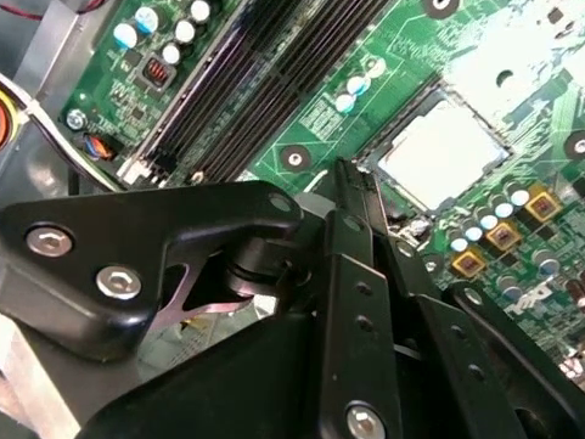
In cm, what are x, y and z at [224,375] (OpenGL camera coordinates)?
(-1.0, -2.2, -6.9)

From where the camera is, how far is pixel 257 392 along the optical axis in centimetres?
6.9

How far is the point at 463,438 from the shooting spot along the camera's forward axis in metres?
0.070

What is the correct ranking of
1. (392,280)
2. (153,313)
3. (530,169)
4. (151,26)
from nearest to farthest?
(153,313), (392,280), (151,26), (530,169)

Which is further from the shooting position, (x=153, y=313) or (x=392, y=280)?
(x=392, y=280)

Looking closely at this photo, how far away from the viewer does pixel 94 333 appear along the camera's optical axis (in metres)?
0.069

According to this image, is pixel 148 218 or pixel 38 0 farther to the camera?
pixel 38 0

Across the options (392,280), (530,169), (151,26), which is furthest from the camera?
(530,169)

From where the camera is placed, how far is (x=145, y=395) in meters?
0.062

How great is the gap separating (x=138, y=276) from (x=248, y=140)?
114 millimetres

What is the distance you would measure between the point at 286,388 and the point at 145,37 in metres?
0.140

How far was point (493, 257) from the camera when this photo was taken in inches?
7.95

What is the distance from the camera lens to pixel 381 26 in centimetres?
16.1

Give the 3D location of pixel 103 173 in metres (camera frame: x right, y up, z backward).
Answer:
(-0.076, 0.019, -0.198)

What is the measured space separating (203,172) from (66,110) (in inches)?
2.28

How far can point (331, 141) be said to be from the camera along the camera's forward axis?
0.605 ft

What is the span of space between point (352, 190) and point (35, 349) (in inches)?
3.78

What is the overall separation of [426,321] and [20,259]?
71 mm

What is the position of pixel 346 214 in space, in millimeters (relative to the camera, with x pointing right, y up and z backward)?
(14, 1, -123)

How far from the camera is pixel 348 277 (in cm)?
9.4

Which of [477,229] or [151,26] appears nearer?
[151,26]

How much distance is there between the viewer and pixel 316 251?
0.113 metres
